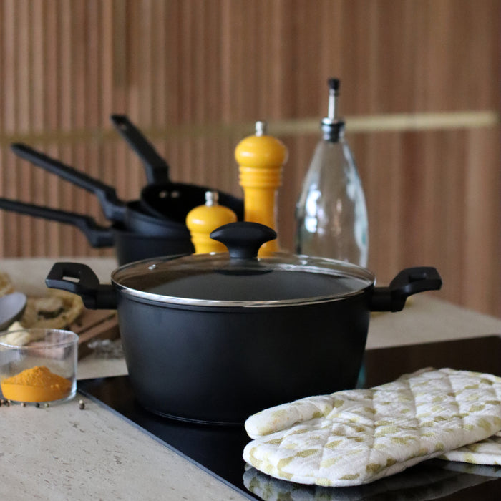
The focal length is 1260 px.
Input: the depth at the glass bottle?
Output: 1.6 m
Input: Please report the distance between the lens and the yellow salt shaker at (262,177).
Output: 1.4 m
Input: For the log: distance between the yellow salt shaker at (262,177) and the glass lid at (242,274)?
Output: 0.3 m
